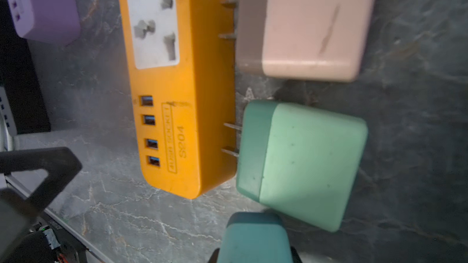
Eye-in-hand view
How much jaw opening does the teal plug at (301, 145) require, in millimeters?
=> 44 millimeters
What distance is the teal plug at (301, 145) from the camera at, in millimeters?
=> 71 millimeters
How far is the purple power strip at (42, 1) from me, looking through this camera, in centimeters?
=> 16.0 centimeters
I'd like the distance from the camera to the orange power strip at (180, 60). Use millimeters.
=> 86 millimeters
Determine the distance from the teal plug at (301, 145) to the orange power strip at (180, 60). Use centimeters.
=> 6.2 centimeters
